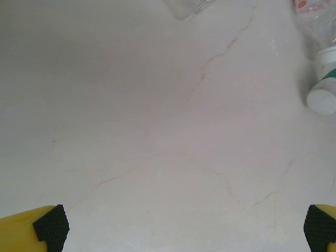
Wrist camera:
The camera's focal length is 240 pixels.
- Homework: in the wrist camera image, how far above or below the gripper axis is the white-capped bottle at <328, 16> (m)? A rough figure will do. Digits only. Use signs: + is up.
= 0.07
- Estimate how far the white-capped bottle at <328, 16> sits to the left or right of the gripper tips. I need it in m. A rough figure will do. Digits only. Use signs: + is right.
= 0.18
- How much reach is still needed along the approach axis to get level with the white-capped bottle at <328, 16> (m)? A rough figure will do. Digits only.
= 0.25
